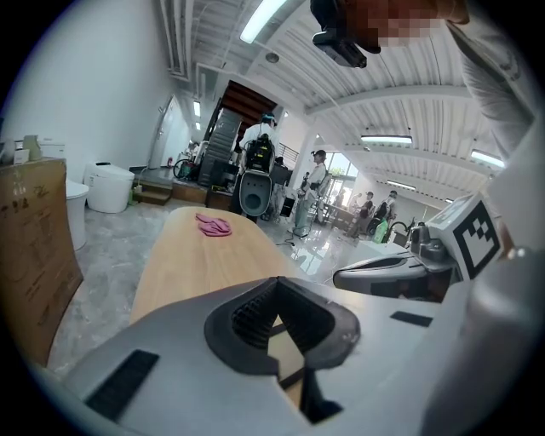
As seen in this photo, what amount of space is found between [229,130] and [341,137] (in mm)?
3124

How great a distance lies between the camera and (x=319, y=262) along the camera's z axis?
1.54 m

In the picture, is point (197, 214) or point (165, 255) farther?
point (197, 214)

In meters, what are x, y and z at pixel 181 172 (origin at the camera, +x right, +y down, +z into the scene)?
(-2.080, -0.966, 2.434)

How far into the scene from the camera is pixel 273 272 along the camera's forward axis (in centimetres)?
41.1

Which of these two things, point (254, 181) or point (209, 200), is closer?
point (254, 181)

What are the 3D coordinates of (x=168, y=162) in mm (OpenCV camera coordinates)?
(-3774, -1891, 3589)

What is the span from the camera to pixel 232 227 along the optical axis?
0.65 m

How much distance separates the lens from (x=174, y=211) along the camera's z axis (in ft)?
1.87

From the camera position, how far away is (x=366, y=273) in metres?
0.11

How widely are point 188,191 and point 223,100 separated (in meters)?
2.29

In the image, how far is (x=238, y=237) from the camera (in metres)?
0.56

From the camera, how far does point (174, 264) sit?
0.28 meters

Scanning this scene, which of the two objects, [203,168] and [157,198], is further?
[203,168]

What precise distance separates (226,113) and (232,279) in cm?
293.0

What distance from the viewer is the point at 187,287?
236mm

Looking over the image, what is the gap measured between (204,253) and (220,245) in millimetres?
82

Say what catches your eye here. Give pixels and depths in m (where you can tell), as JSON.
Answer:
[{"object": "table", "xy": [196, 264], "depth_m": 0.317}, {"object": "cardboard box", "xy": [34, 255]}]
